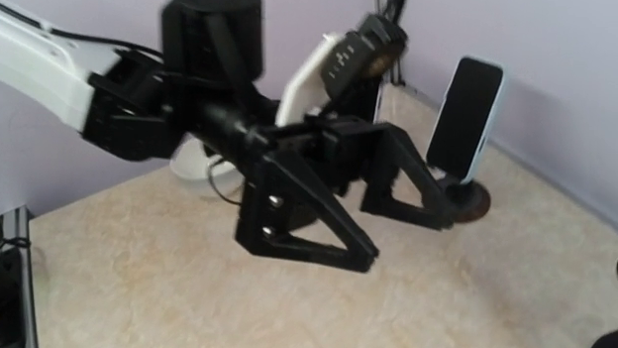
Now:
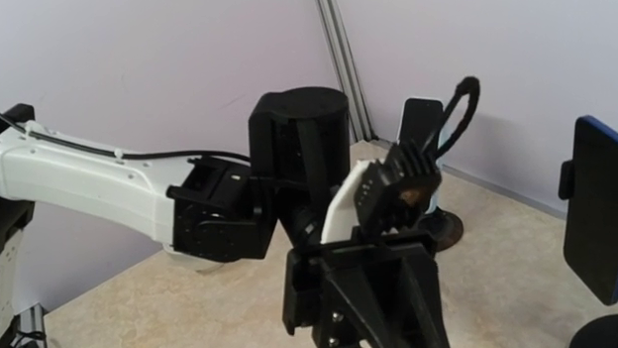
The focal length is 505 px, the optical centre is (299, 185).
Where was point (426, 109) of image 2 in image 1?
[483, 74]
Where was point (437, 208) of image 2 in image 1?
[471, 180]
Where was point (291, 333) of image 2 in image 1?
moved
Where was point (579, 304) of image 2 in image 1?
[600, 310]
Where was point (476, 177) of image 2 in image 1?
[506, 149]
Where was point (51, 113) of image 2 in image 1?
[65, 3]
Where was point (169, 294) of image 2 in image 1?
[169, 218]
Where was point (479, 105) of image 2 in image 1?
[530, 77]
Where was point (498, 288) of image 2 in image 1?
[521, 275]
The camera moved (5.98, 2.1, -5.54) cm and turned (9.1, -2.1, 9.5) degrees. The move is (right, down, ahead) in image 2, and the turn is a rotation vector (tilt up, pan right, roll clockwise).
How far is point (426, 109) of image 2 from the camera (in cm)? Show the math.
Match in image 1: (483, 74)
Lens distortion: too large to triangulate
Estimated depth ≈ 64.1 cm
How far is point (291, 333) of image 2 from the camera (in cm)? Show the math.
Match in image 1: it moved, so can't triangulate
Estimated depth ≈ 32.9 cm
